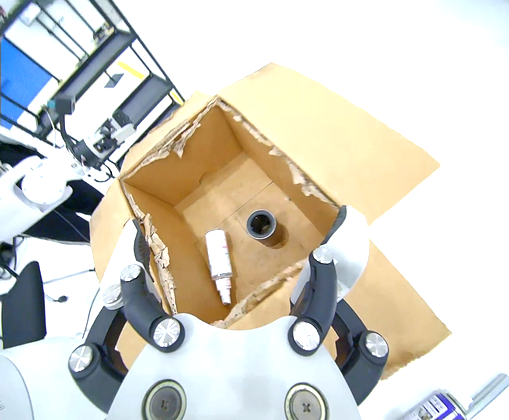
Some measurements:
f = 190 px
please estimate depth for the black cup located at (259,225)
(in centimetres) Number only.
34.1
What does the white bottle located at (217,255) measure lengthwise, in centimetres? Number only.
13.6
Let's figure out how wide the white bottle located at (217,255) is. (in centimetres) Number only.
4.1
